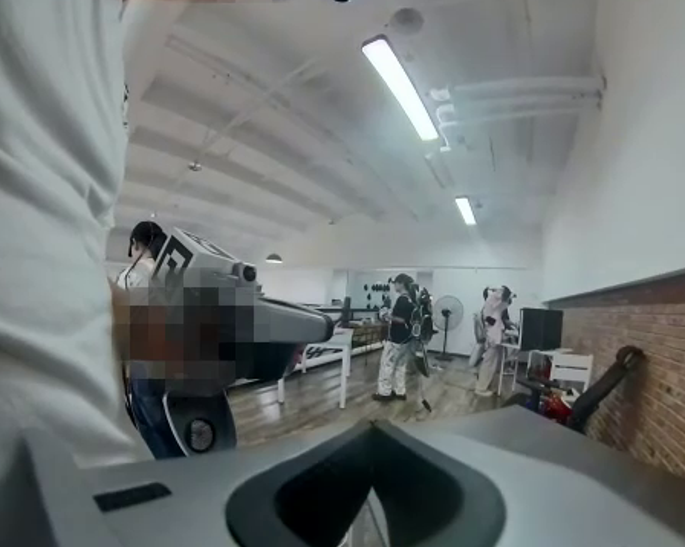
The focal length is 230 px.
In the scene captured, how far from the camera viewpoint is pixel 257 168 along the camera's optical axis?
4296mm

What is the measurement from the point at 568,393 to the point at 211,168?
5.929 metres

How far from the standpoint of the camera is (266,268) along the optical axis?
5.972m

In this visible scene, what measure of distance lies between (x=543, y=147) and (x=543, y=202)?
1583 mm

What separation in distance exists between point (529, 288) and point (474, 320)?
7.725ft

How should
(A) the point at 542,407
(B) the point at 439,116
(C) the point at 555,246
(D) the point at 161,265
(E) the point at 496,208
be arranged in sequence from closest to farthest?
(D) the point at 161,265 < (A) the point at 542,407 < (B) the point at 439,116 < (C) the point at 555,246 < (E) the point at 496,208

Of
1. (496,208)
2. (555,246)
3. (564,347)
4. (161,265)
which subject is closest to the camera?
(161,265)

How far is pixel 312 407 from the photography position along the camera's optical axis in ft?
7.563

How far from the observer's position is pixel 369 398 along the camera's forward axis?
102.42 inches

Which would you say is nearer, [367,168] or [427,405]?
[427,405]

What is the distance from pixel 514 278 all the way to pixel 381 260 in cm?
313.7

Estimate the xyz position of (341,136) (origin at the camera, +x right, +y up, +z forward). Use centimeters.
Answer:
(-4.8, 197.5, 317.2)

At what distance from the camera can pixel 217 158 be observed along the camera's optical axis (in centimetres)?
388.1

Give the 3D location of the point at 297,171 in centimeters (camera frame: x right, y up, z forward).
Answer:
(-81.3, 180.4, 403.0)

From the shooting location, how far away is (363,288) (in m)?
5.403

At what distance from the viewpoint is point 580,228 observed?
1.702 metres

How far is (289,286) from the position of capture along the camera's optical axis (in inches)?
222.45

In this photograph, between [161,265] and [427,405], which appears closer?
[161,265]

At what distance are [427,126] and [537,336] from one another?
2519 mm

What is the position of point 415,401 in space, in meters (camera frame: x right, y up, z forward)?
(0.886, -1.583, 2.486)

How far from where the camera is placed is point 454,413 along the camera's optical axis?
2089 mm

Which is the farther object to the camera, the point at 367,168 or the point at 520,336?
the point at 367,168

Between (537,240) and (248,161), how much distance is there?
595.8 centimetres
